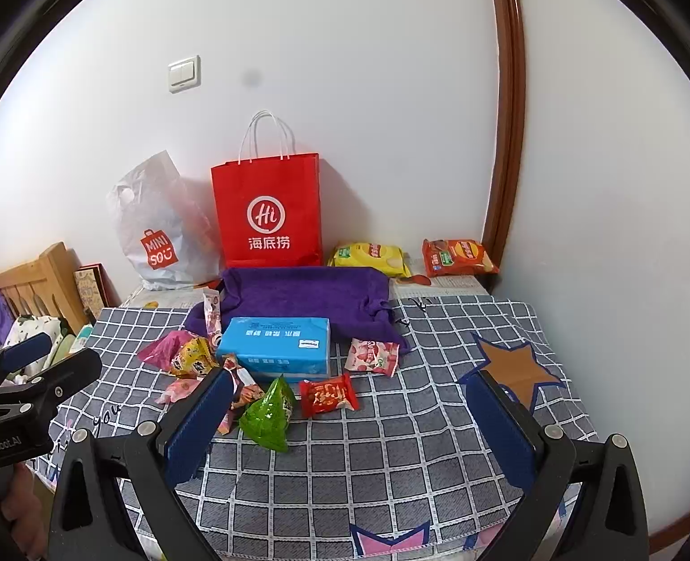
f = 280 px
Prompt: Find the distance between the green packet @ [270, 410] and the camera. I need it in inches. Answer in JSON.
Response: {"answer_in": 10.7}

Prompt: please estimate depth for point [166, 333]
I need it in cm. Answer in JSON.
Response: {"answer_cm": 43.8}

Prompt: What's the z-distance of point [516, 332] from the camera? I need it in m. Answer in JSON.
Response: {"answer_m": 0.446}

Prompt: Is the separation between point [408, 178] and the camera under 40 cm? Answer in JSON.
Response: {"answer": false}

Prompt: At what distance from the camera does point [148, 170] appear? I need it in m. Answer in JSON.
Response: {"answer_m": 0.429}

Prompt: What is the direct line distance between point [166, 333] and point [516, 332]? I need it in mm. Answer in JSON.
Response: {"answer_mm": 663}

